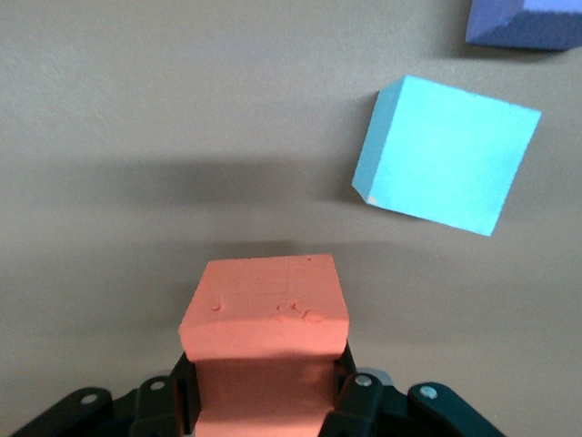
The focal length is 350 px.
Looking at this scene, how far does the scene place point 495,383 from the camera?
0.816 feet

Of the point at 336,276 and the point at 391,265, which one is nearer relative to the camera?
the point at 336,276

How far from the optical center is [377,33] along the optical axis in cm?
19.8

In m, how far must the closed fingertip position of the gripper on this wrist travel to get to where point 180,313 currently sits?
0.109

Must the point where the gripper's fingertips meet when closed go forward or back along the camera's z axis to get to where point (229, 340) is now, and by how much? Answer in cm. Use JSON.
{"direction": "back", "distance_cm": 3.7}

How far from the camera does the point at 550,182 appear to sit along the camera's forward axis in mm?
213

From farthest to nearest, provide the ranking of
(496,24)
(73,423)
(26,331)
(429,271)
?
(26,331)
(429,271)
(496,24)
(73,423)

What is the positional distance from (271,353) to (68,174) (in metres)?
0.188

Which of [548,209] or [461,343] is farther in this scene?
[461,343]

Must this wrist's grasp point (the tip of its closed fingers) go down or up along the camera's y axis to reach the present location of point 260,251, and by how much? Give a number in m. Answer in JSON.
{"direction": "up", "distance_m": 0.039}

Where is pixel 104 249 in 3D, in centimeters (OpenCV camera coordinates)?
(-12.9, 2.0, 23.9)

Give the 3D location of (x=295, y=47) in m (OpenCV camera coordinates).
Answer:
(0.001, -0.099, 0.202)

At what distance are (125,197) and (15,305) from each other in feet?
0.402

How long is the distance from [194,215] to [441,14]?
18.8 cm

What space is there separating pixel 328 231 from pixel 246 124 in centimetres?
8.4

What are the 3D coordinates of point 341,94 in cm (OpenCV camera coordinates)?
(2.9, -7.4, 20.7)

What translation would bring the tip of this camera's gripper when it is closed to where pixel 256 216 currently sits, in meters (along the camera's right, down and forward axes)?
(-0.012, -0.062, 0.064)

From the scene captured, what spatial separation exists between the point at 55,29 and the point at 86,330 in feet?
0.655

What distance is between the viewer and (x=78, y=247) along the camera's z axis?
0.786 feet

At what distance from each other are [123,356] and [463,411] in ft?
0.796

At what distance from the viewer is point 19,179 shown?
0.230 m

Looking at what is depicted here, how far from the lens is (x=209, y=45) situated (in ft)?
0.670

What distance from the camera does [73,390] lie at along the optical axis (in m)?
0.269

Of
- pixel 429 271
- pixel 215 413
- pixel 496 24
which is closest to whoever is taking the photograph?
pixel 215 413

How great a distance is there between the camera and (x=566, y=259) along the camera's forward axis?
0.224 m

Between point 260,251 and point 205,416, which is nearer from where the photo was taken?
point 205,416

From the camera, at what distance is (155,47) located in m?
0.206
